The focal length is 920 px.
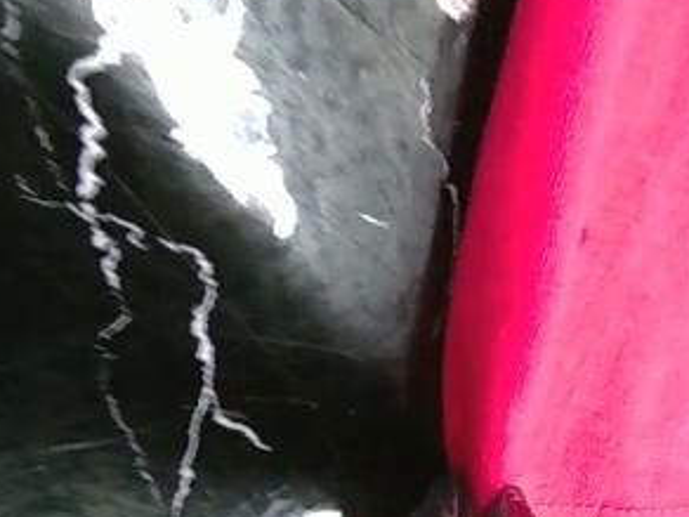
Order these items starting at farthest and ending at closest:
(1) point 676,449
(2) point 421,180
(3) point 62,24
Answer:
(1) point 676,449 → (2) point 421,180 → (3) point 62,24

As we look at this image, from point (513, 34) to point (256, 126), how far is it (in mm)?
35

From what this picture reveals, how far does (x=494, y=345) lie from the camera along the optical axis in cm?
13.1

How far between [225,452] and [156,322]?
2.2 centimetres

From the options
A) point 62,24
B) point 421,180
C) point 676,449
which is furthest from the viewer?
point 676,449

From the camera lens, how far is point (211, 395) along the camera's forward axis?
0.124 m

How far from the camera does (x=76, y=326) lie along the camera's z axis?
11.3 cm

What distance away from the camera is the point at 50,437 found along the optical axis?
0.117 metres

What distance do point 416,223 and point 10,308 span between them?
5.1cm

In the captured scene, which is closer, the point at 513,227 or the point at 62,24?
the point at 62,24

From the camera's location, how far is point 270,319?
0.403 feet

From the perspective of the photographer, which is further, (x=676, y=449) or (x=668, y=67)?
(x=676, y=449)

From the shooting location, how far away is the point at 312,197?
0.119 metres

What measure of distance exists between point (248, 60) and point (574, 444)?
8.2 cm

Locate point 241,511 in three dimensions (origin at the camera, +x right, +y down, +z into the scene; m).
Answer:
(-0.015, 0.036, 0.132)

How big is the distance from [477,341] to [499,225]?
0.017 metres

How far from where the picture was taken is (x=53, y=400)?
0.115 metres

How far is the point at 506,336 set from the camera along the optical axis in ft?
0.428

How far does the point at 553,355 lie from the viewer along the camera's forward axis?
13.9cm

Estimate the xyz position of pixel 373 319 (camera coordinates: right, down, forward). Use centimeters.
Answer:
(0.4, 0.9, 12.9)

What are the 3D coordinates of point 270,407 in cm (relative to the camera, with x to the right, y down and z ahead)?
(-1.0, 2.0, 12.8)

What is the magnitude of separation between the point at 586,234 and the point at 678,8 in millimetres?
33
